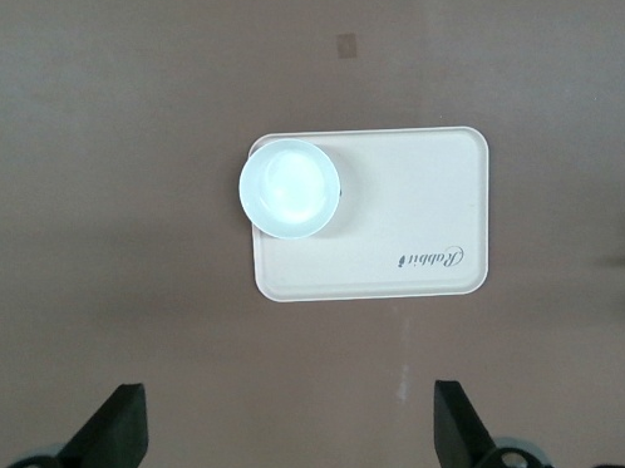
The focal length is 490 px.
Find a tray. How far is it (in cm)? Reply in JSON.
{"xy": [407, 234], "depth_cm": 63.8}
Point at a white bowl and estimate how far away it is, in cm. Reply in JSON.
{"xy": [289, 188], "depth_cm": 61.2}
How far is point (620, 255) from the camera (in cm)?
64.4
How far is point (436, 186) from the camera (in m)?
0.629
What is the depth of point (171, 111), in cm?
61.4
